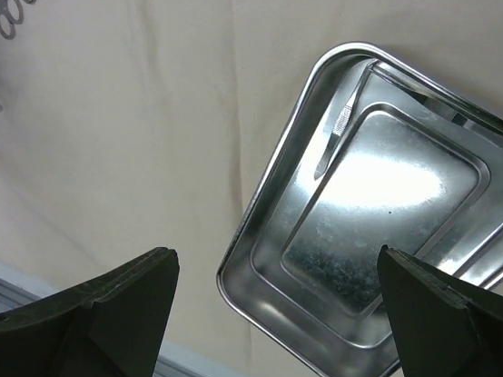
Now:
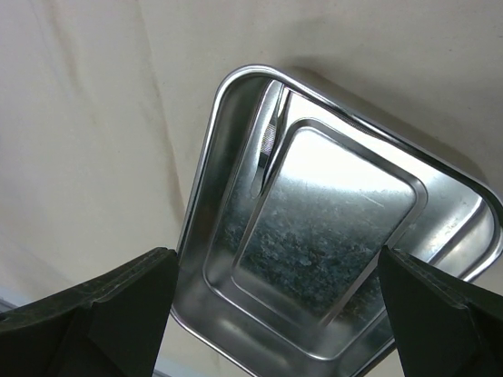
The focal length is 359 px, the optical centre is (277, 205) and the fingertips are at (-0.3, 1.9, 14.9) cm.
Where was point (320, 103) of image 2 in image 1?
[411, 78]
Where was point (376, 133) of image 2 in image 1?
[456, 110]
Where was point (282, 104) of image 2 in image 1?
[360, 88]
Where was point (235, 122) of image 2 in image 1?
[314, 102]
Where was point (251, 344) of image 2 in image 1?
[294, 329]
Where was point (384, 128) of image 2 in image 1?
[471, 100]
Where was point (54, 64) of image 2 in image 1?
[134, 47]
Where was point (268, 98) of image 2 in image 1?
[346, 82]
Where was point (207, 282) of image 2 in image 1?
[253, 267]
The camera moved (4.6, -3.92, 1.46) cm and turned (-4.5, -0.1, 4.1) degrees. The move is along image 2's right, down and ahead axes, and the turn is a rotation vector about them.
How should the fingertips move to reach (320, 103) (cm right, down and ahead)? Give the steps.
Same point in image 1: (411, 78)
Lens distortion: small
With the camera's turn undone = (411, 78) rotated by (4.5, 0.1, -4.1) degrees = (405, 35)
Parallax in x = 405 - 320 = 85 px
Pixels from centre = 405 - 277 = 128 px
Depth = (focal length × move right - pixels from centre × move ahead) / parallax = (359 × 4.6 - 128 × 1.46) / 85 = (1651.4 - 186.88) / 85 = 1464.52 / 85 = 17.2 cm
Right of the camera = (x - centre x) × depth / focal length = (320 - 277) × 17.2 / 359 = 2.1 cm
Down from the camera = (y - centre y) × depth / focal length = (103 - 205) × 17.2 / 359 = -4.9 cm
From the fingertips = (right, down, depth) - fingertips = (2.1, -4.9, 17.2) - (-0.3, 1.9, 14.9) = (2.4, -6.8, 2.3) cm
If I closed now, would that point be between the fingertips? no
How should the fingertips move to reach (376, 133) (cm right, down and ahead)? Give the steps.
Same point in image 1: (456, 110)
Lens distortion: small
With the camera's turn undone = (456, 110) rotated by (4.5, 0.1, -4.1) degrees = (453, 66)
Parallax in x = 453 - 376 = 77 px
Pixels from centre = 453 - 277 = 176 px
Depth = (focal length × move right - pixels from centre × move ahead) / parallax = (359 × 4.6 - 176 × 1.46) / 77 = (1651.4 - 256.96) / 77 = 1394.44 / 77 = 18.1 cm
Right of the camera = (x - centre x) × depth / focal length = (376 - 277) × 18.1 / 359 = 5.0 cm
Down from the camera = (y - centre y) × depth / focal length = (133 - 205) × 18.1 / 359 = -3.6 cm
From the fingertips = (right, down, depth) - fingertips = (5.0, -3.6, 18.1) - (-0.3, 1.9, 14.9) = (5.3, -5.5, 3.2) cm
If I closed now, would that point be between the fingertips? no
